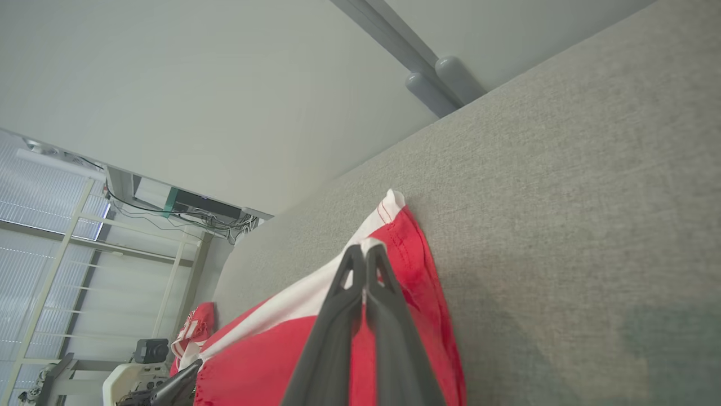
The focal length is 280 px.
Operator: what's the gap in depth from point x=123, y=202 to point x=187, y=303
Answer in mm. Number only.
Robot: 875
Operator: What's the distance from my viewpoint to point x=130, y=309? Answer in mm. Number only.
Robot: 2133
Operator: What is the distance between the camera and point x=540, y=202? Answer in mm. Number only.
Robot: 140
Operator: So which is further, point x=546, y=142 or point x=551, y=278?
Robot: point x=546, y=142
Operator: Kindly provide the distance between point x=540, y=202 and point x=200, y=334. Answer in mm. Number only.
Robot: 540
Operator: How much distance separates the camera from point x=200, y=334? Answer in mm. Number only.
Robot: 477
